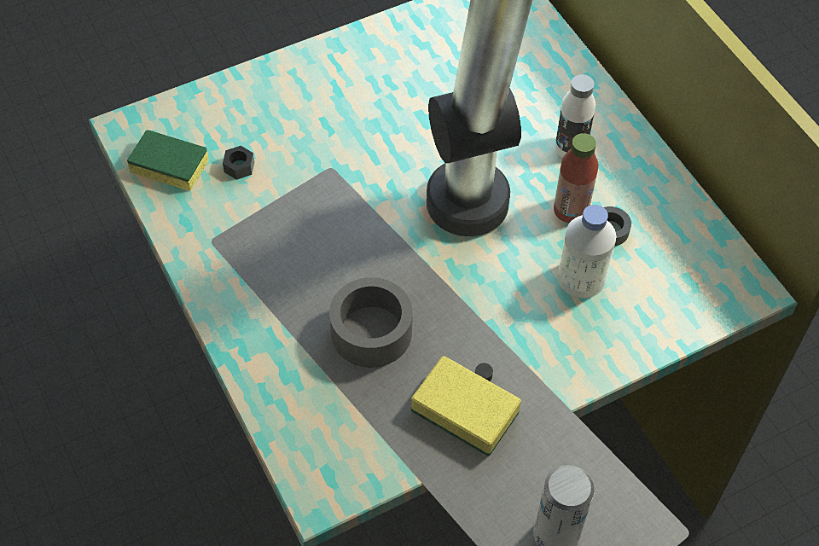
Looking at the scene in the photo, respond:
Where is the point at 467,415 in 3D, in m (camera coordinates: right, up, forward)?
(0.069, -0.169, 1.517)

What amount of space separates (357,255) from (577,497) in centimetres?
48.8

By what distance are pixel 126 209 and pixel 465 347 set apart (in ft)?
3.877

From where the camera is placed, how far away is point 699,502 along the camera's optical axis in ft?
7.255

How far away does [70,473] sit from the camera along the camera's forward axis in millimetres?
2255

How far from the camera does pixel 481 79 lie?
1.446 metres

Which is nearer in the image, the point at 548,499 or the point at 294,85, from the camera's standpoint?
the point at 548,499

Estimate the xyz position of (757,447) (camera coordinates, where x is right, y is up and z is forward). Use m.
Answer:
(0.623, -0.313, 2.298)

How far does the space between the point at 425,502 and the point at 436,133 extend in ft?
2.794

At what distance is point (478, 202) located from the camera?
1.678m

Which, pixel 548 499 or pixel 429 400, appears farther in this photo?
pixel 429 400

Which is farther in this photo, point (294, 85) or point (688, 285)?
point (294, 85)

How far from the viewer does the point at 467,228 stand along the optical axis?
1683mm

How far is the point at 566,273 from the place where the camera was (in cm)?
162.8

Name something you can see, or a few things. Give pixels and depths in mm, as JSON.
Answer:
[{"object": "bottle", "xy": [587, 253], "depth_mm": 1571}]

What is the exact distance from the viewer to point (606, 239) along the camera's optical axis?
1.570 m

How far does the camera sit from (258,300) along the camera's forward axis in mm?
1643

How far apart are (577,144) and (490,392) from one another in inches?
13.18
